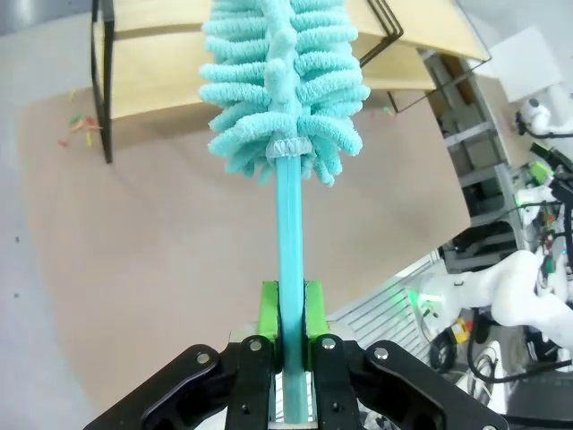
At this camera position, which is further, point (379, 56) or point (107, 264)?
point (379, 56)

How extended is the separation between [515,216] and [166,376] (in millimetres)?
2068

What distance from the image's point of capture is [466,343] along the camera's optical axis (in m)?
1.019

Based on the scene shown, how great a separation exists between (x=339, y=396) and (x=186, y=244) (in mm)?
533

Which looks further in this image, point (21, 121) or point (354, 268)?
point (354, 268)

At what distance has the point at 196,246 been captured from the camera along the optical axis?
0.582m

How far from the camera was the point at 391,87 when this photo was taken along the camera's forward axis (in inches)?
27.06

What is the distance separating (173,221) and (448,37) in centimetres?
66.1

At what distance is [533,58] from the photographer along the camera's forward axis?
148.7cm

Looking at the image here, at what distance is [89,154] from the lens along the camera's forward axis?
510 millimetres

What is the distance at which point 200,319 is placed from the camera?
0.561 meters

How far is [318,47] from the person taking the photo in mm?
119

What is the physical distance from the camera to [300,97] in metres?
0.118

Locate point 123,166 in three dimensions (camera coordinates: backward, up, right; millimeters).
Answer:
(-538, 100, -305)

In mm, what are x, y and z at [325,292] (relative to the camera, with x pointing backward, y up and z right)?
(-698, -156, 78)

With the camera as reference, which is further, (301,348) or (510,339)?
(510,339)

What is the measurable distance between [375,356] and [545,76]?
2336 millimetres

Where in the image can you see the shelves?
(170, 73)
